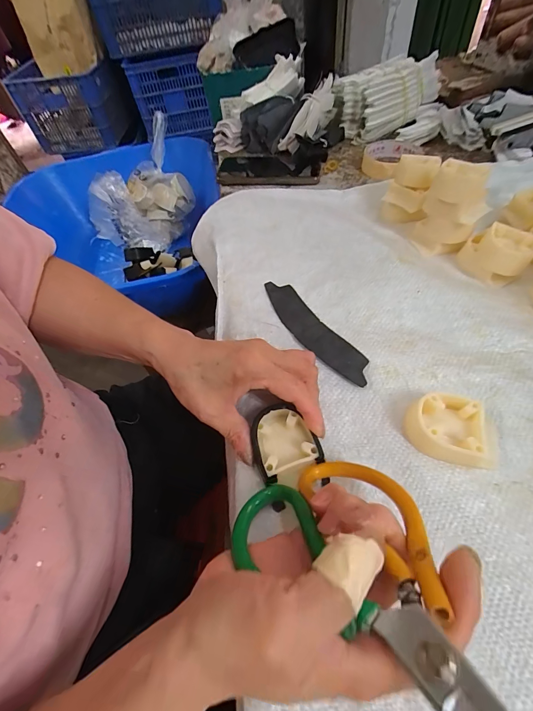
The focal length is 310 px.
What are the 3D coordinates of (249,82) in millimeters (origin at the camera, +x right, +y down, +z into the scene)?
(-29, -467, 535)

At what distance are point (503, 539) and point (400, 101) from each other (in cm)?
66.3

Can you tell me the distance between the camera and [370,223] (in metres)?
0.400

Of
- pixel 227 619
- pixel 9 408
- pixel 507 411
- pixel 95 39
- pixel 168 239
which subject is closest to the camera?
pixel 227 619

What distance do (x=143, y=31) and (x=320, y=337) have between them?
189.9 cm

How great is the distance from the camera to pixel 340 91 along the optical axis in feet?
1.793

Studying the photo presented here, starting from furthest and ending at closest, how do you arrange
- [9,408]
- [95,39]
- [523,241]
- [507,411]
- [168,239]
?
[95,39]
[168,239]
[523,241]
[507,411]
[9,408]

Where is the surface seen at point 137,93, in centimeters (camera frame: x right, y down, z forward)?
(-61.5, -124.5, 148.3)

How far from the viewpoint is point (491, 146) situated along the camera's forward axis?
1.649ft

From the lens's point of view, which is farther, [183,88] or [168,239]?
[183,88]

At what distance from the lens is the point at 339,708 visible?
6.38 inches

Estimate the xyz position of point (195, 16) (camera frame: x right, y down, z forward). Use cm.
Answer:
(-31.3, -150.1, 138.5)

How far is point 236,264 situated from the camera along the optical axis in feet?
1.237

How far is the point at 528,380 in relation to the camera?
25.7 cm

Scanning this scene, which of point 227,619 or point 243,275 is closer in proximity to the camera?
point 227,619

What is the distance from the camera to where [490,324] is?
291mm

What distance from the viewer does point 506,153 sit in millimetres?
467

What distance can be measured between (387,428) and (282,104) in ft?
1.783

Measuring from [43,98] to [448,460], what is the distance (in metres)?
2.169

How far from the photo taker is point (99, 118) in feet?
4.915

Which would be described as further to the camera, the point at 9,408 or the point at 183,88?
the point at 183,88

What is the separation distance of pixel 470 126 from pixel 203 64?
46.0 centimetres

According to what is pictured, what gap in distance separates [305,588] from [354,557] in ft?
0.074
